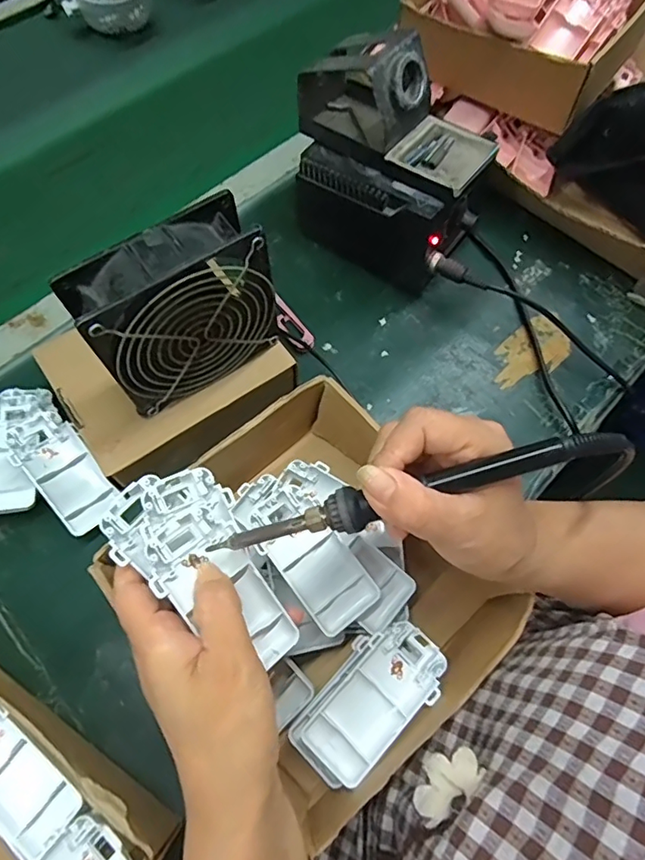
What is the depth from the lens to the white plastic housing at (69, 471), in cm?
39.4
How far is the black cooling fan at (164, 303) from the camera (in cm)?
34.7
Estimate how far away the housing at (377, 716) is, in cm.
31.9
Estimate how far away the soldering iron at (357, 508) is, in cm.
25.5
